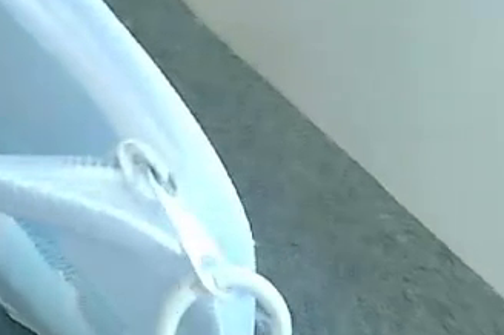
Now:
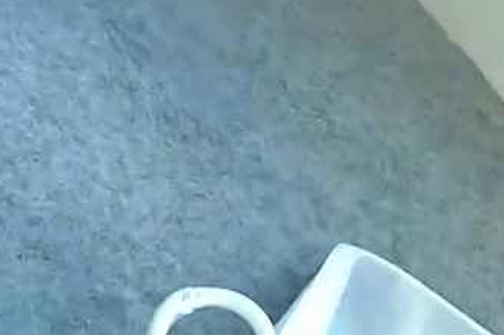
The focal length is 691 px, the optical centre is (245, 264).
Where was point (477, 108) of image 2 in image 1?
[380, 229]
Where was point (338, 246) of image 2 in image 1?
out of view
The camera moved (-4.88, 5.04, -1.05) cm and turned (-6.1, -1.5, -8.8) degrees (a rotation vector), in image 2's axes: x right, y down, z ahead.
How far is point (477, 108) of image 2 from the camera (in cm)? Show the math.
In image 1: (380, 229)
Lens distortion: small
Corrected for the turn = (380, 229) rotated by (6.1, 1.5, 8.8) degrees = (410, 177)
Parallax in y = 177 - 108 = 69 px
Pixels from centre = 177 - 264 = -87 px
Depth = (focal length × move down - pixels from centre × move ahead) / parallax = (691 × 5.04 - (-87) × (-1.05)) / 69 = (3482.64 - 91.35) / 69 = 3391.29 / 69 = 49.1 cm
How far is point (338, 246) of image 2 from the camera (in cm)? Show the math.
In image 1: out of view, so can't triangulate
Estimated depth ≈ 33.9 cm
